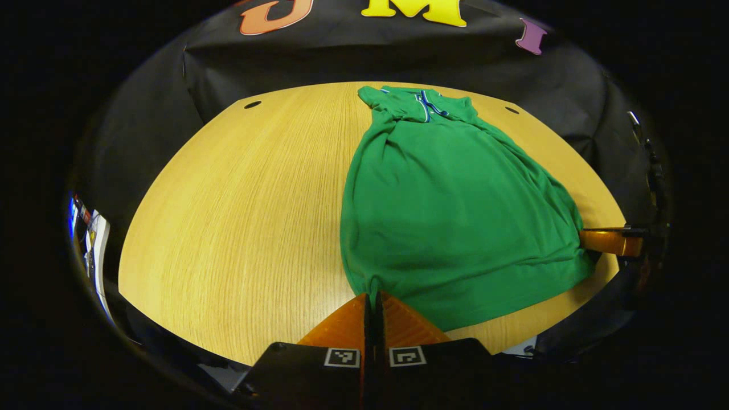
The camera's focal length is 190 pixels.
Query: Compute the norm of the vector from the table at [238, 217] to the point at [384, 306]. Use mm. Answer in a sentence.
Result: The table at [238, 217] and the point at [384, 306] are 174 mm apart.
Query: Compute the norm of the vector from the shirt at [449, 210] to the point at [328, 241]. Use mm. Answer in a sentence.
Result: The shirt at [449, 210] and the point at [328, 241] are 118 mm apart.
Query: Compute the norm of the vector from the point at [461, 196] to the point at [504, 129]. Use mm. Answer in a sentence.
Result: The point at [461, 196] and the point at [504, 129] are 305 mm apart.
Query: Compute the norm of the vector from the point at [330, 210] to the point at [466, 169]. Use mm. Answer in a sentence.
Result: The point at [330, 210] and the point at [466, 169] are 170 mm apart.
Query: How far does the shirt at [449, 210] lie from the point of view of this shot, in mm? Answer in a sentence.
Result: In camera coordinates, the shirt at [449, 210] has a depth of 162 mm.
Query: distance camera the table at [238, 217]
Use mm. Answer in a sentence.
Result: Seen from the camera, the table at [238, 217] lies at a depth of 166 mm.
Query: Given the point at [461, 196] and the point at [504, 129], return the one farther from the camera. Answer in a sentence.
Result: Of the pair the point at [461, 196] and the point at [504, 129], the one farther out is the point at [504, 129].
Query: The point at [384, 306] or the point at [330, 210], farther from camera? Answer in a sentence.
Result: From the camera's viewpoint, the farther of the point at [384, 306] and the point at [330, 210] is the point at [330, 210].
